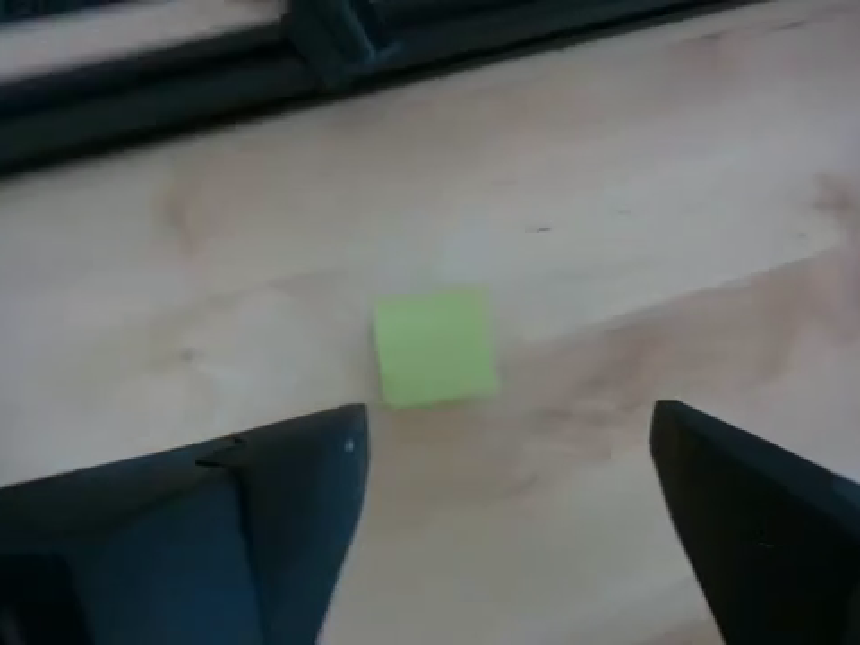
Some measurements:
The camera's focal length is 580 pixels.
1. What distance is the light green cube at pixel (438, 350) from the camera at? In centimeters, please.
15.6 cm
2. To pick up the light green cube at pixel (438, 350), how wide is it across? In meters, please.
0.032 m
